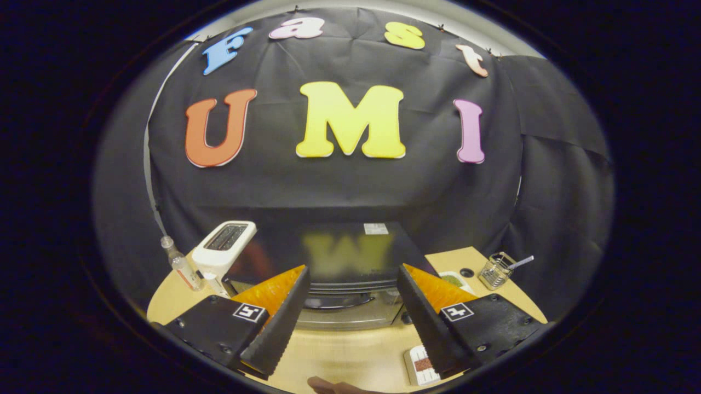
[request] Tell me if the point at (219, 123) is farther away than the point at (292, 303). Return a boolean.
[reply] true
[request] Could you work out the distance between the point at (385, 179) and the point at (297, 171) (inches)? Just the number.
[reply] 12.3
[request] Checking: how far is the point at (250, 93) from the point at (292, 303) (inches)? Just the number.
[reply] 29.3
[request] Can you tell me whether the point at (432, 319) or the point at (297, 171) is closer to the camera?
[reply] point at (432, 319)
